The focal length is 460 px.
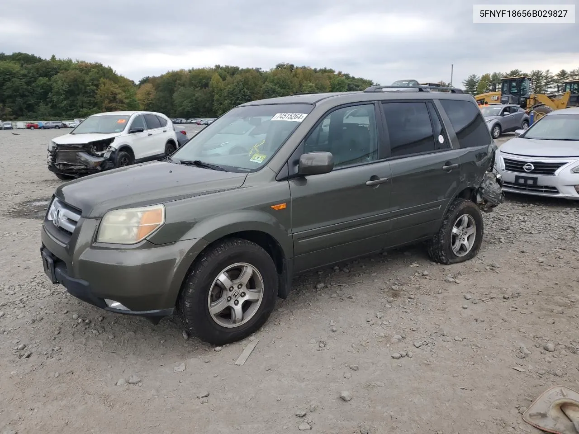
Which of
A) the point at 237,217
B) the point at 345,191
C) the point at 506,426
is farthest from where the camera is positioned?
the point at 345,191

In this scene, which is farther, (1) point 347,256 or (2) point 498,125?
(2) point 498,125

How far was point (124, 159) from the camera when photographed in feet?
37.2

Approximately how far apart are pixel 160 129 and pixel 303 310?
1016 centimetres

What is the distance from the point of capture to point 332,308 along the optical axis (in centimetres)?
404

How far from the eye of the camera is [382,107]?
4320 millimetres

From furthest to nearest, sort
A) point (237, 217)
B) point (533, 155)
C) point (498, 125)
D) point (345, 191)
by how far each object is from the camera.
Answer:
point (498, 125) > point (533, 155) > point (345, 191) > point (237, 217)

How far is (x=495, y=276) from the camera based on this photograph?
15.5 ft

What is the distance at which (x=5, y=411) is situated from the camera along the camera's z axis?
271cm

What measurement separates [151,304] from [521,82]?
36102 mm

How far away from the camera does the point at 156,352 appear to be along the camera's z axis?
336cm

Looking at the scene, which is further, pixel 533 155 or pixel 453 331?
pixel 533 155

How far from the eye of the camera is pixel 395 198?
4.27m

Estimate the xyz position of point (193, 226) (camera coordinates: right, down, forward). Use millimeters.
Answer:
(-648, 66, 3102)

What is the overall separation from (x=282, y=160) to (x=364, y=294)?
1.56 meters

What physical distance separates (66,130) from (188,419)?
58387mm

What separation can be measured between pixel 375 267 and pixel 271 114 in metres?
2.02

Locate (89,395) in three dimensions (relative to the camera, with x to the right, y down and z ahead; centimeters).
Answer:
(-125, 112, 287)

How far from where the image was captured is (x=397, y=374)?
9.99ft

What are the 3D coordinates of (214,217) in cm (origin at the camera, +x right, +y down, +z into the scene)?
(-52, 0, 319)

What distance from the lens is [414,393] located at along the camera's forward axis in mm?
2834

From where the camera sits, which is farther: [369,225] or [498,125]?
[498,125]

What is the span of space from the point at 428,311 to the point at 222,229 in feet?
6.46
